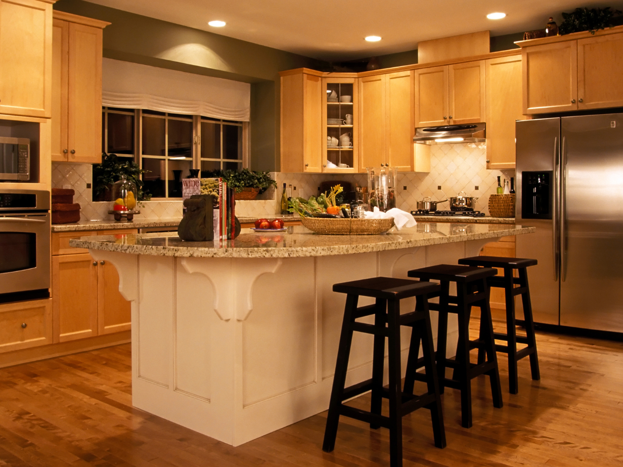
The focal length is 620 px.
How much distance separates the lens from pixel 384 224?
3.21 m

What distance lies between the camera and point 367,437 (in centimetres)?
273

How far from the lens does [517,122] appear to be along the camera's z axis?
16.4ft

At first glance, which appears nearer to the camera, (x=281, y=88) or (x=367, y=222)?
(x=367, y=222)

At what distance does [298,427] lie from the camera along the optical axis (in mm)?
2844

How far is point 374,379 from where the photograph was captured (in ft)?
9.00

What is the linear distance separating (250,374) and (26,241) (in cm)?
208

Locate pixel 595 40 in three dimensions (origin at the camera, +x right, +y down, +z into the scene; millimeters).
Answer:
(2207, -1502, 4832)

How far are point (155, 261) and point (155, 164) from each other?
3.05 meters

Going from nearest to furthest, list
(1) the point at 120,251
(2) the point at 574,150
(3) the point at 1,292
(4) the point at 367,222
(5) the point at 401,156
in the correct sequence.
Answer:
(1) the point at 120,251
(4) the point at 367,222
(3) the point at 1,292
(2) the point at 574,150
(5) the point at 401,156

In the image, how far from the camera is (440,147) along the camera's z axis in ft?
20.9

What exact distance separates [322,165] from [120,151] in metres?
2.05

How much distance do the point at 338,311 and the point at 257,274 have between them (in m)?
0.75

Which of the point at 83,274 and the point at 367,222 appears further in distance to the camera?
the point at 83,274

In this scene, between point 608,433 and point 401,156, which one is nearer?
point 608,433

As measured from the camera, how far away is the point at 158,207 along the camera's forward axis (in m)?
5.49

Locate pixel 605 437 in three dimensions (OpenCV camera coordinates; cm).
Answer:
(130, 90, 274)

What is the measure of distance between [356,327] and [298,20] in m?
3.65

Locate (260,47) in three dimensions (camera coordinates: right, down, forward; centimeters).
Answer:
(-51, -187, 622)

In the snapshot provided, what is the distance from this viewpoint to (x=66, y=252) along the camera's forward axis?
4177mm

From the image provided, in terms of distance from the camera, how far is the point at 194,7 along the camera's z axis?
16.3 ft

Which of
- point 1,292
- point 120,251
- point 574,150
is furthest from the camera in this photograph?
point 574,150

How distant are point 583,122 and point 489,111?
108 cm
